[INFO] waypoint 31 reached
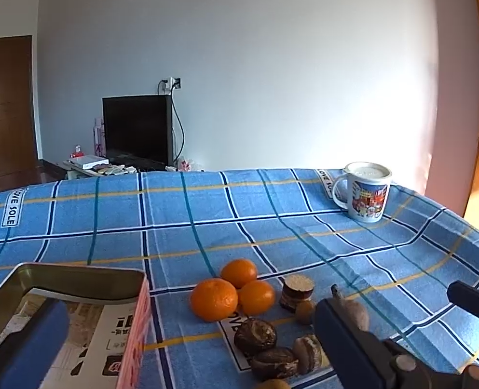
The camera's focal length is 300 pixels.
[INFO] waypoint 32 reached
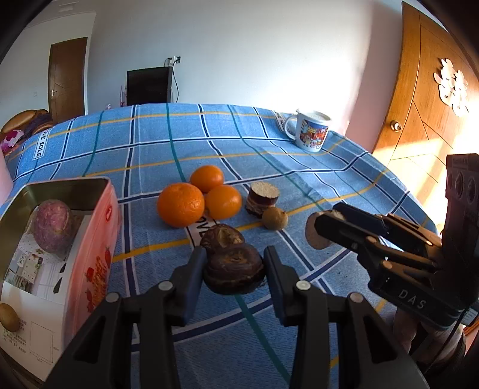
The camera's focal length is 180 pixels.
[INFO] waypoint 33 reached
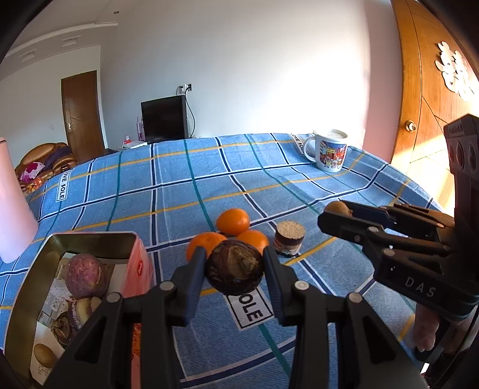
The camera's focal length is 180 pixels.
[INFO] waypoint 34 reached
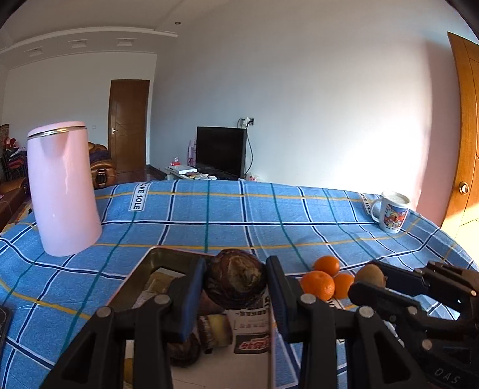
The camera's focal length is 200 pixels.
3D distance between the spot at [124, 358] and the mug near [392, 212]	576 millimetres
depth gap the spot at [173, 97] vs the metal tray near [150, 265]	2679 millimetres
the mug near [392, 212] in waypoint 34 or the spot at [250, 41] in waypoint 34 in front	the mug near [392, 212] in waypoint 34
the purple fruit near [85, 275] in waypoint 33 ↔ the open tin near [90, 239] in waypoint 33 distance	59 millimetres
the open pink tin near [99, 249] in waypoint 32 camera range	107 millimetres
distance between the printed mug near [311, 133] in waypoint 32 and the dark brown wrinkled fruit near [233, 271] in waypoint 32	411 millimetres
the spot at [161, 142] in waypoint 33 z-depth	384 millimetres
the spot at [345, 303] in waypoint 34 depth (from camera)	210 millimetres
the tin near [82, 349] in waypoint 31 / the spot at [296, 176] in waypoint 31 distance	503 millimetres
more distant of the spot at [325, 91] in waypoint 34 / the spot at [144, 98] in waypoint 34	the spot at [144, 98] in waypoint 34
